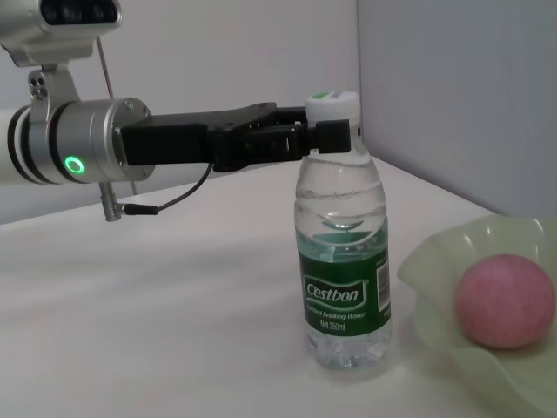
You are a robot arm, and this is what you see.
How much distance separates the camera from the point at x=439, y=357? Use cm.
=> 36.9 cm
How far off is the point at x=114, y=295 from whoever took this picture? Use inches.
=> 19.1 in
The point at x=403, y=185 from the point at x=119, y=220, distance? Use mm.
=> 355 mm
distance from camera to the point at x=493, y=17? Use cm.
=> 51.5 cm
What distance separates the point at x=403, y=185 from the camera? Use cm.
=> 66.8 cm
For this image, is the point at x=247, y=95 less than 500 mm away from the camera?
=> no
